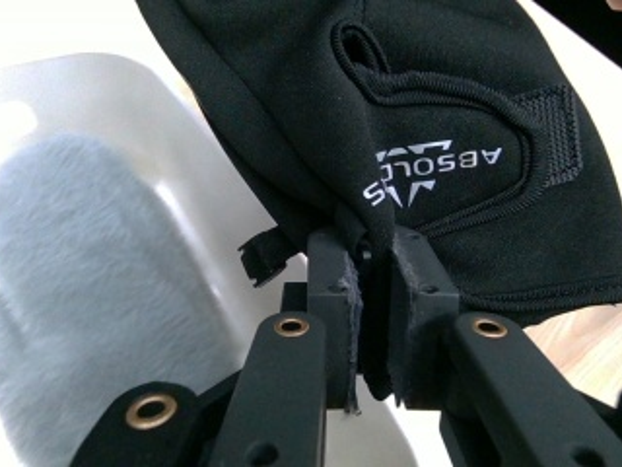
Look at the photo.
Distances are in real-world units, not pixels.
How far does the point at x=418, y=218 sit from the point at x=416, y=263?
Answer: 1.8 cm
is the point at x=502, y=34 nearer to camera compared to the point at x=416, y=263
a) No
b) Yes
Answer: a) No
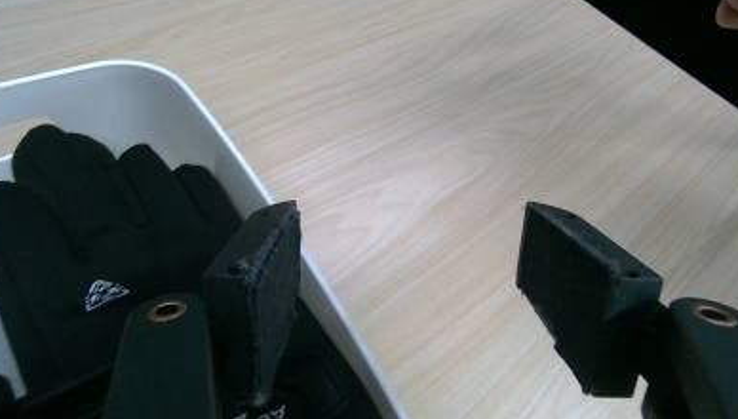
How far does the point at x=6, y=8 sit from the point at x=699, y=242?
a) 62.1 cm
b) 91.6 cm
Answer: a) 62.1 cm
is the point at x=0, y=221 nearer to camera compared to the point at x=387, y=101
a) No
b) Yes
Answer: b) Yes
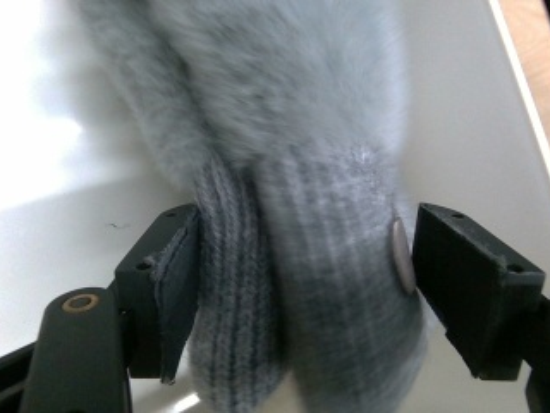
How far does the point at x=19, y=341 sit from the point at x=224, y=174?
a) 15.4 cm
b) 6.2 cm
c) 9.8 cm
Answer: c) 9.8 cm
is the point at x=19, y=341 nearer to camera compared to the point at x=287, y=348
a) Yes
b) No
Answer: b) No
